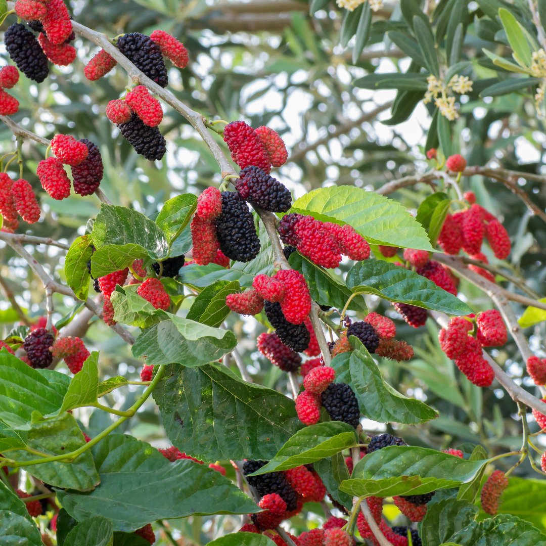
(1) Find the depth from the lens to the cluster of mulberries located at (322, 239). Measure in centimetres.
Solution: 32.0 cm
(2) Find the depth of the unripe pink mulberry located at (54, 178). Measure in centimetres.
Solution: 35.9 cm
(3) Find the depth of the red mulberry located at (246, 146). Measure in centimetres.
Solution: 34.1 cm
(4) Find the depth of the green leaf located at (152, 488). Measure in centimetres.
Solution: 32.7 cm
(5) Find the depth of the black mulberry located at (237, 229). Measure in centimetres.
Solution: 32.3 cm
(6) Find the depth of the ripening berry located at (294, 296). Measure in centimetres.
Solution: 31.0 cm
